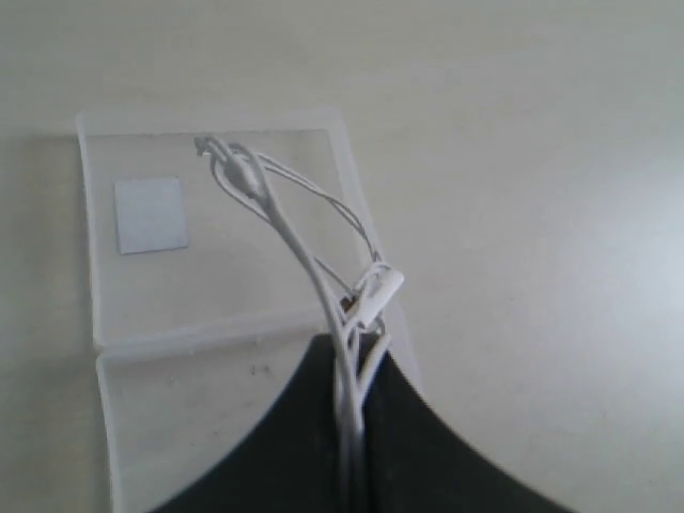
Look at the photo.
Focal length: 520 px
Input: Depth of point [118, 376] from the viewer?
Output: About 7.1 in.
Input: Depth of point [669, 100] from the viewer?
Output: About 13.8 in.
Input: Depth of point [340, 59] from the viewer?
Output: About 10.8 in.
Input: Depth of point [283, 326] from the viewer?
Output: About 8.1 in.
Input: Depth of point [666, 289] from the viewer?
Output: About 11.0 in.
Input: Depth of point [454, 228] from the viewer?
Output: About 9.9 in.
